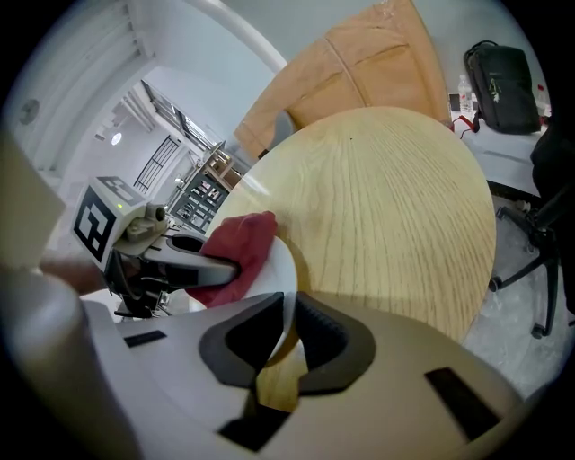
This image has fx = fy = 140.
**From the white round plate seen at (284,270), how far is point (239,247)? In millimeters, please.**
59 millimeters.

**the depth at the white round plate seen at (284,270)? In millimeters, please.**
131 millimeters.

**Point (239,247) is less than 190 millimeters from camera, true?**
Yes.

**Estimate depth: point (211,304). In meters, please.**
0.139 meters.

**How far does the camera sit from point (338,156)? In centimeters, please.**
19.0 centimeters.

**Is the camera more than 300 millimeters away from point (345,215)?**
No.

